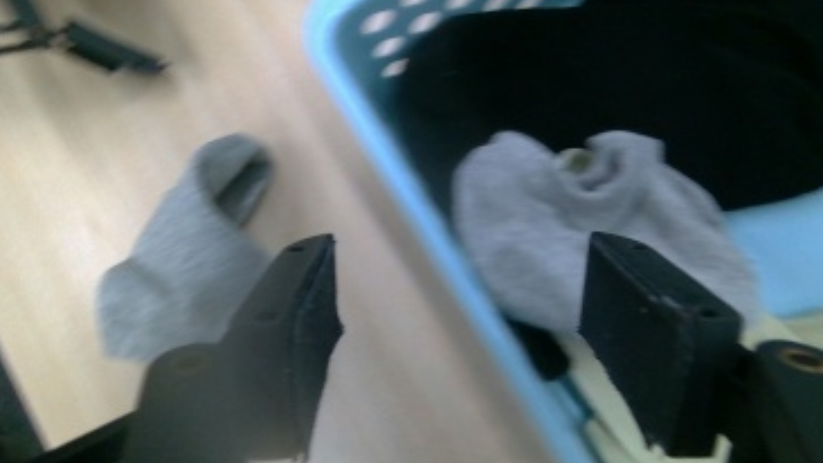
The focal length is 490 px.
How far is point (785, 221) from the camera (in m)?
0.197
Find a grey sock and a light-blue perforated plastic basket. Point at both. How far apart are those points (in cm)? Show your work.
Grey sock: at (172, 293), depth: about 20.1 cm
Light-blue perforated plastic basket: at (376, 10), depth: about 14.7 cm
Difference in the image plane: about 12.8 cm
Depth difference = 20.1 - 14.7 = 5.4 cm
Straight-line distance = sqrt(difference in the image plane^2 + depth difference^2) = sqrt(12.8^2 + 5.4^2) = 13.9 cm
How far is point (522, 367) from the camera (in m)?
0.124
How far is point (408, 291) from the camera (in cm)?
21.4
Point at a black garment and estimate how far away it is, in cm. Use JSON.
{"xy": [725, 61], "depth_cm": 19.1}
